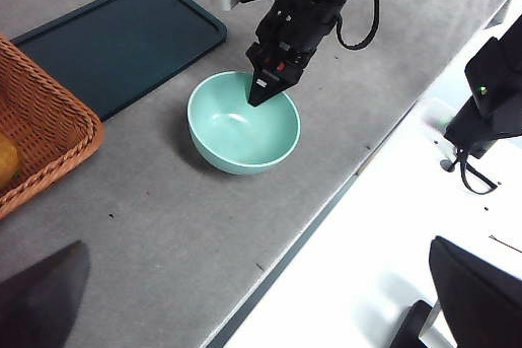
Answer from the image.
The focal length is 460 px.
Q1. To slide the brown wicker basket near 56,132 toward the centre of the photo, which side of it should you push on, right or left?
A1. left

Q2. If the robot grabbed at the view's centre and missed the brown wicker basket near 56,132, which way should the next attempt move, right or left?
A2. left

